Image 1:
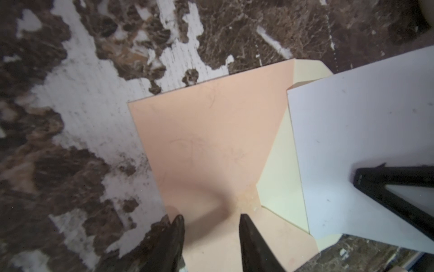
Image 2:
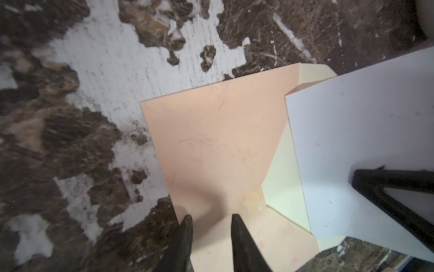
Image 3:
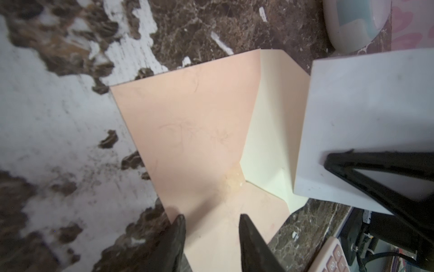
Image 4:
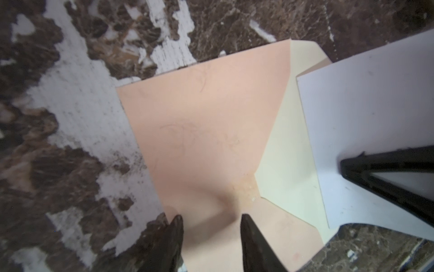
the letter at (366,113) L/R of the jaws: Right.
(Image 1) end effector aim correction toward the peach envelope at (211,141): Right by 0.001 m, then up by 0.041 m.
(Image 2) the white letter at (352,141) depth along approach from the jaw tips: 0.034 m.
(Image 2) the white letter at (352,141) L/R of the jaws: Right.
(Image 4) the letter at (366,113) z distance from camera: 0.101 m.
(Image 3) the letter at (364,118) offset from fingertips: Right by 0.102 m, then up by 0.053 m, then forward by 0.031 m.
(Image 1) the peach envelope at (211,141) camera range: 0.097 m.
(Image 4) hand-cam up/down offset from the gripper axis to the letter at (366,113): Up by 0.055 m.
